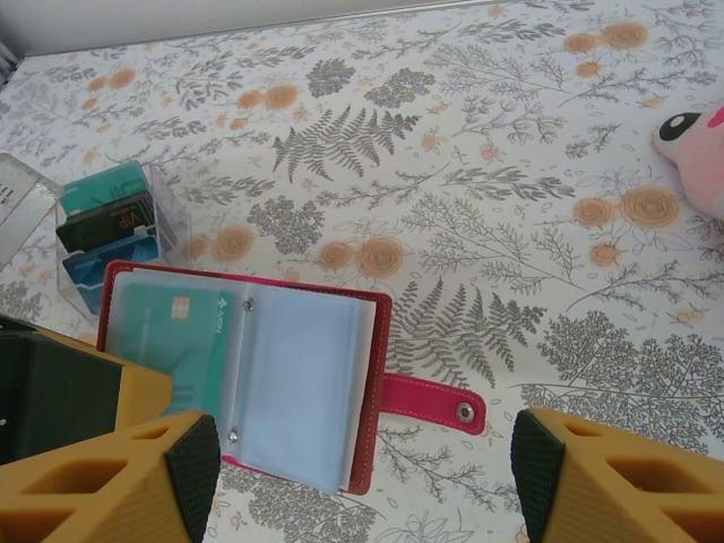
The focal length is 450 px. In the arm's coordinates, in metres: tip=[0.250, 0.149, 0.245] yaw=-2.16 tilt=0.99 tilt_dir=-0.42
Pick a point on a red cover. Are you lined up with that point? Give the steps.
Red cover: pixel (382, 389)
Going straight down, the gripper lands at: (453, 488)
Gap right in the image ≈ -0.026 m
Gap up in the image ≈ 0.044 m
Image right, in the arm's axes = (cos(yaw), sin(yaw)) = (cos(-2.16), sin(-2.16)) = (-0.556, -0.831)
Image up, in the arm's axes = (-sin(yaw), cos(yaw)) = (0.831, -0.556)
Move = gap right · image right + gap up · image up = -0.026 · (-0.556, -0.831) + 0.044 · (0.831, -0.556) = (0.051, -0.003) m
New position = tip + move = (0.250, 0.149) + (0.051, -0.003) = (0.301, 0.146) m
Distance to move = √(0.051² + (-0.003)²) = 0.051 m
Lined up (within 0.02 m)? 0.051 ≥ 0.02, so no
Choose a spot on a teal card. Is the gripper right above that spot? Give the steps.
Teal card: pixel (172, 328)
Going straight down, the gripper lands at: (453, 488)
Gap right in the image ≈ -0.127 m
Gap up in the image ≈ 0.071 m
Image right, in the arm's axes = (cos(yaw), sin(yaw)) = (cos(-2.16), sin(-2.16)) = (-0.556, -0.831)
Image up, in the arm's axes = (-sin(yaw), cos(yaw)) = (0.831, -0.556)
Move = gap right · image right + gap up · image up = -0.127 · (-0.556, -0.831) + 0.071 · (0.831, -0.556) = (0.130, 0.066) m
New position = tip + move = (0.250, 0.149) + (0.130, 0.066) = (0.380, 0.215) m
Distance to move = √(0.130² + 0.066²) = 0.146 m
Lined up (within 0.02 m)? 0.146 ≥ 0.02, so no
